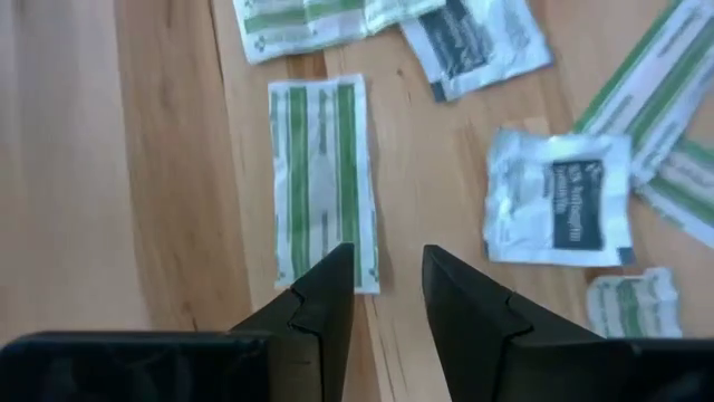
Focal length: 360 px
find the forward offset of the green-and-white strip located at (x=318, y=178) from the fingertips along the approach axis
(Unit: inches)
1.8 inches
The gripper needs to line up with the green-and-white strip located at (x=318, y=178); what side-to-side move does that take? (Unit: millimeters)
Left 27 millimeters
